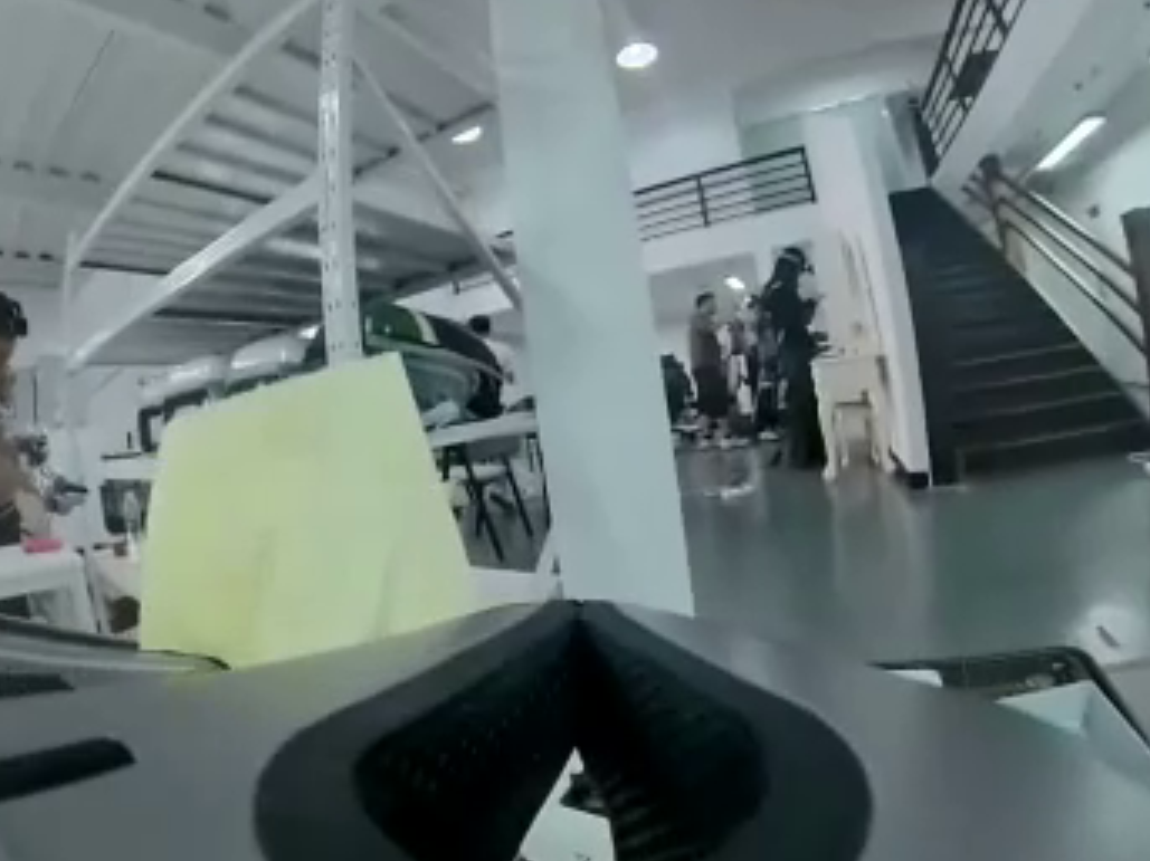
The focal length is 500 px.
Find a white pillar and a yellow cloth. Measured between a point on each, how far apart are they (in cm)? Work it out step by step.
White pillar: pixel (591, 376), depth ≈ 102.8 cm
Yellow cloth: pixel (256, 494), depth ≈ 13.2 cm
Difference in the image plane ≈ 10.8 cm
Depth difference = 102.8 - 13.2 = 89.6 cm
Distance = sqrt(difference in the image plane^2 + depth difference^2) = sqrt(10.8^2 + 89.6^2) = 90.2 cm
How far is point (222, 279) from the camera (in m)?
1.031
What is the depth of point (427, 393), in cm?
89.8
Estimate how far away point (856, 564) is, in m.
1.861
